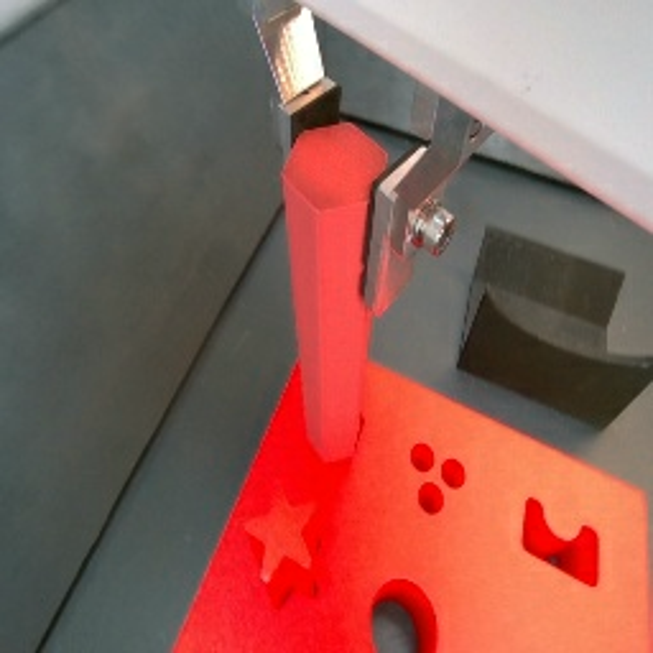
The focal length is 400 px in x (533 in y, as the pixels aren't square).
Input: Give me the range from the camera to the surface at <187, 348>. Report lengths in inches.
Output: 13.2 inches
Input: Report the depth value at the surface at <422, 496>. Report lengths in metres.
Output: 0.252 metres
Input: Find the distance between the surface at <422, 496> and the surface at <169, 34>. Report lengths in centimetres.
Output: 35.4 centimetres
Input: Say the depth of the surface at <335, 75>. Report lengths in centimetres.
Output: 50.0 centimetres
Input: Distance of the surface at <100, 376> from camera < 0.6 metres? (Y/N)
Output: Y
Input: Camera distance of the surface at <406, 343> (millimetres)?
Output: 355 millimetres
